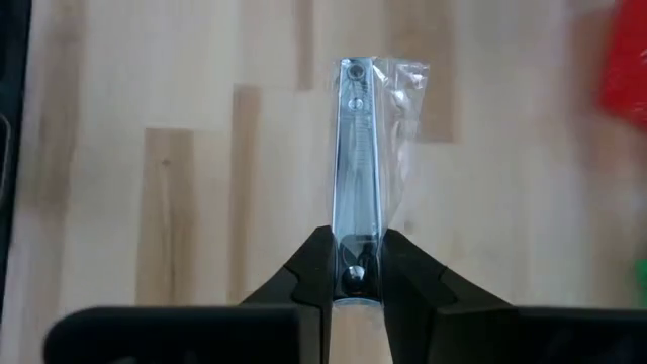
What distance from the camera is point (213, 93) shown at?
171 mm

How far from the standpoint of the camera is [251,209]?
0.169 metres

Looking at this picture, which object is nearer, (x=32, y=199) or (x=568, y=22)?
(x=32, y=199)

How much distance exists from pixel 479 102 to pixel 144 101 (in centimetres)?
19.1

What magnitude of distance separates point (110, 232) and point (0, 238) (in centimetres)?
4.5

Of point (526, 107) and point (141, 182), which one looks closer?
point (141, 182)

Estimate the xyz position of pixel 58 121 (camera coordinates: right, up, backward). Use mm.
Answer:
(-128, 30, -156)

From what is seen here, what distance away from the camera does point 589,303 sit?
0.662 feet

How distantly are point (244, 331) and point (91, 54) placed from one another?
0.605ft

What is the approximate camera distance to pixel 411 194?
18.7cm

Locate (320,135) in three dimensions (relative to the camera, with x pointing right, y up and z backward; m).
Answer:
(-0.002, 0.026, -0.180)

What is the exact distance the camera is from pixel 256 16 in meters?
0.180

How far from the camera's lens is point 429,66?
0.197 metres

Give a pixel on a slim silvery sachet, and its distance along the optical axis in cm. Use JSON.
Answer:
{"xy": [356, 152], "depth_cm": 10.1}

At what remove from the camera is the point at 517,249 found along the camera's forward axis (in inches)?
7.72

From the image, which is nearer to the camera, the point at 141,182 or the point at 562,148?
the point at 141,182

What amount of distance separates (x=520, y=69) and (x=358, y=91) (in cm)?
16.2

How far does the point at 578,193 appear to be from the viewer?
0.684 ft
